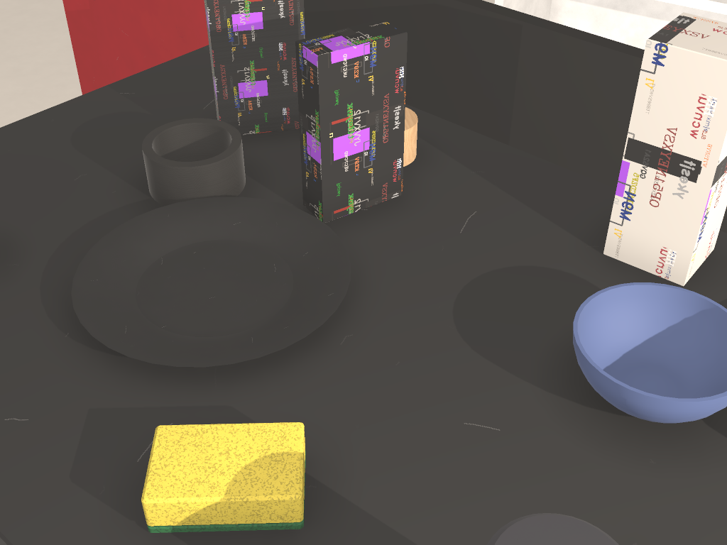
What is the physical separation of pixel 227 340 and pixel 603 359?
29.0cm

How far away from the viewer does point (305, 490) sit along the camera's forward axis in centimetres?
59.7

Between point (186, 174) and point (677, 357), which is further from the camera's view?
point (186, 174)

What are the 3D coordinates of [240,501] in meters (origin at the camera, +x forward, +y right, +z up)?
(0.553, -0.076, -0.141)

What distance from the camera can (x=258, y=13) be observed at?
0.90m

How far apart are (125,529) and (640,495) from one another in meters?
0.34

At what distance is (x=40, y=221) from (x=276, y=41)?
11.61 inches

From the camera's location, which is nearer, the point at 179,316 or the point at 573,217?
the point at 179,316

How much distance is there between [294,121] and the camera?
981mm

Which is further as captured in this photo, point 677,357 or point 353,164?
point 353,164

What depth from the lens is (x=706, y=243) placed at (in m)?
0.78

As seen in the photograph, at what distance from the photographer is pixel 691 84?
0.68 meters

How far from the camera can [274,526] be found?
1.869 feet

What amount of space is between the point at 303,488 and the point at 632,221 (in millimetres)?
376

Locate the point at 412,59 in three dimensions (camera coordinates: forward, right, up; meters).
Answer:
(1.060, 0.058, 0.251)

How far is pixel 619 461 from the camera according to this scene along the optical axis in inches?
24.29

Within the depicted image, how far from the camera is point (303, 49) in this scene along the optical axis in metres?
0.76
